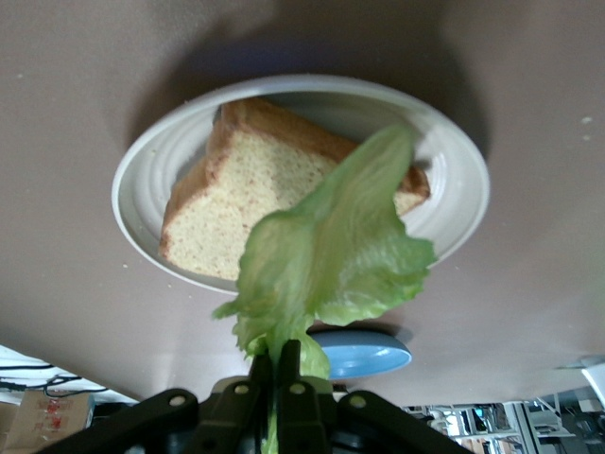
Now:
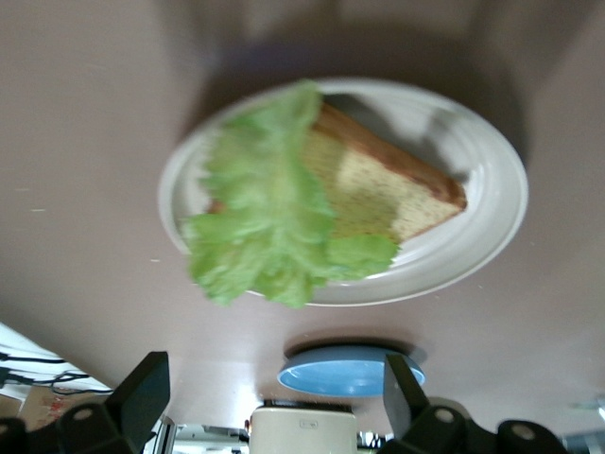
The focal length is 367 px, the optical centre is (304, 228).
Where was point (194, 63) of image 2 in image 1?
[124, 68]
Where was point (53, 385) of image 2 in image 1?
[46, 389]
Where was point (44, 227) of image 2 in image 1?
[2, 242]
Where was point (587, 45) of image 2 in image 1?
[538, 25]
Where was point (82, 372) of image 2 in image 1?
[73, 374]
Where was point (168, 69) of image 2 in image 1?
[98, 75]
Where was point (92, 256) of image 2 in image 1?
[59, 267]
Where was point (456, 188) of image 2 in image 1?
[417, 177]
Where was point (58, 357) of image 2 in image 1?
[45, 362]
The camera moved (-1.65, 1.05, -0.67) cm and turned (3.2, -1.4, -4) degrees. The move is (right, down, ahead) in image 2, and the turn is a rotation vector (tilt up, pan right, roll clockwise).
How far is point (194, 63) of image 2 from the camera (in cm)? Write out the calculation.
Same point in image 1: (124, 68)
Lens distortion: small
With the camera's turn undone = (124, 68) rotated by (-3.2, 1.4, 4) degrees = (149, 82)
Shift in x = 149 - 194 = -45 px
Pixels from centre = 149 - 304 = -155 px
Depth = (focal length * move right - pixels from centre * move ahead) / shift = (367 * (-1.65) - (-155) * (-0.67)) / (-45) = (-605.55 - 103.85) / (-45) = -709.4 / (-45) = 15.8 cm
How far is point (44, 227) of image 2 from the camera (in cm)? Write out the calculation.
Same point in image 1: (2, 242)
Lens distortion: small
With the camera's turn undone = (2, 242) rotated by (-3.2, 1.4, 4) degrees = (15, 242)
Shift in x = 15 - 44 = -29 px
Pixels from centre = 15 - 304 = -289 px
Depth = (focal length * move right - pixels from centre * move ahead) / shift = (367 * (-1.65) - (-289) * (-0.67)) / (-29) = (-605.55 - 193.63) / (-29) = -799.18 / (-29) = 27.6 cm
